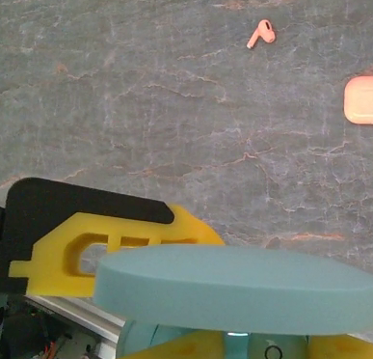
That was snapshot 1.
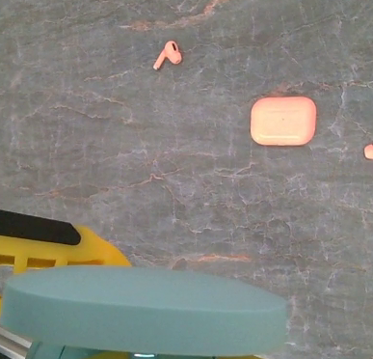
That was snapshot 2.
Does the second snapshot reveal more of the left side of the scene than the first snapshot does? No
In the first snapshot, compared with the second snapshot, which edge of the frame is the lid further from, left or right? Left
